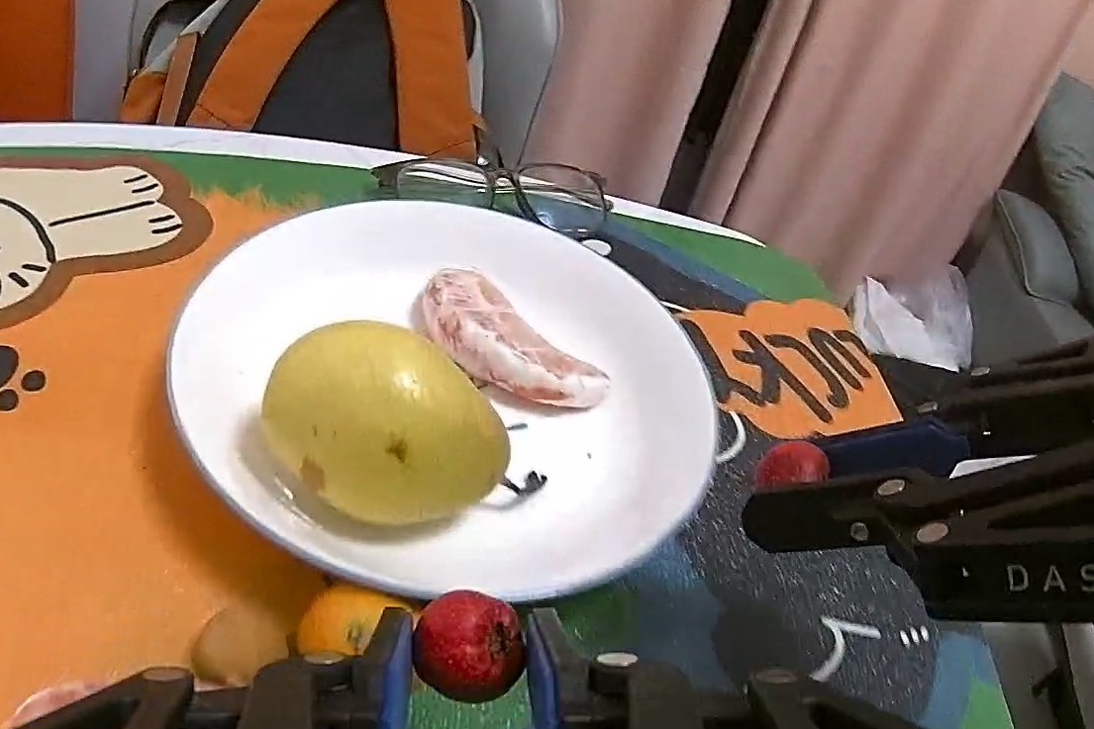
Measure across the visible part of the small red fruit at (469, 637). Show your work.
True span ≈ 2.4 cm
Endpoints: (469, 591), (469, 703)
Apparent span = 703 - 591 = 112 px
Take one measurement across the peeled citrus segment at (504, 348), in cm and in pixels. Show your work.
True span ≈ 8.5 cm
Endpoints: (426, 284), (579, 410)
Apparent span = √((579 - 426)² + (410 - 284)²) = 198 px
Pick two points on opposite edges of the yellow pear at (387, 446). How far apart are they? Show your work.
True span ≈ 7.6 cm
Endpoints: (293, 343), (453, 519)
Apparent span = √((453 - 293)² + (519 - 343)²) = 238 px
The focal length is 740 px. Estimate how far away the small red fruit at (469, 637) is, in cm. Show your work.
Distance from the camera = focal length × true span / apparent span = 740 × 2.4 / 112 = 15.9 cm
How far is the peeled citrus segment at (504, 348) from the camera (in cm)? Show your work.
Distance from the camera = focal length × true span / apparent span = 740 × 8.5 / 198 = 31.8 cm
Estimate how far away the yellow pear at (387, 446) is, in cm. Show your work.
Distance from the camera = focal length × true span / apparent span = 740 × 7.6 / 238 = 23.6 cm
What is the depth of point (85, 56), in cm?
81.6
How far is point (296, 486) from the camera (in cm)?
23.9
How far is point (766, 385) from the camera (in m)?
0.36
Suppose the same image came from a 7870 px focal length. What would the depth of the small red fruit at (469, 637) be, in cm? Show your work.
Distance from the camera = focal length × true span / apparent span = 7870 × 2.4 / 112 = 168.6 cm
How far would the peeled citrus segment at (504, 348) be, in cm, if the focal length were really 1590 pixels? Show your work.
Distance from the camera = focal length × true span / apparent span = 1590 × 8.5 / 198 = 68.3 cm
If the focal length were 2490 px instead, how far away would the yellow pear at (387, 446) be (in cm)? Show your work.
Distance from the camera = focal length × true span / apparent span = 2490 × 7.6 / 238 = 79.5 cm
